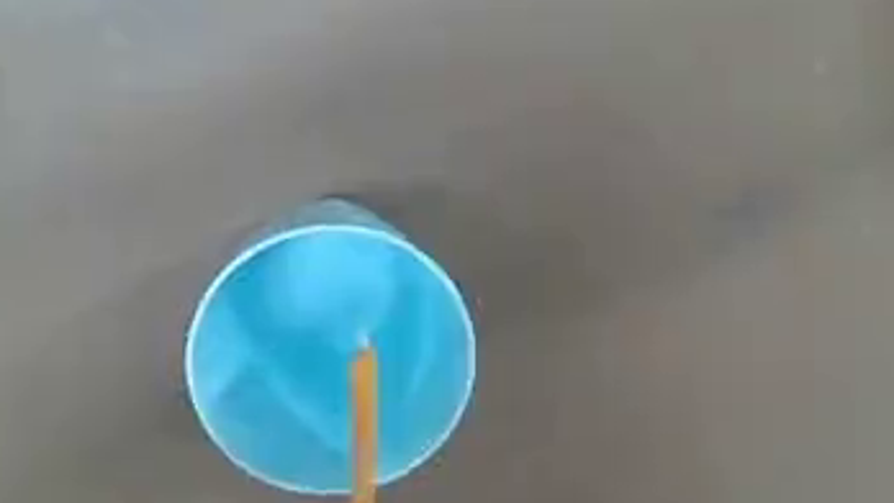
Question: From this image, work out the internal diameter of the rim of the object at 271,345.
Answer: Roughly 7.0 cm

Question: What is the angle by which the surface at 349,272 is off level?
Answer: Roughly 10 degrees

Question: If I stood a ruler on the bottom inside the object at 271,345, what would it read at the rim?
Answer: Roughly 7.4 cm

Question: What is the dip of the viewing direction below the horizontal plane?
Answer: Roughly 73 degrees

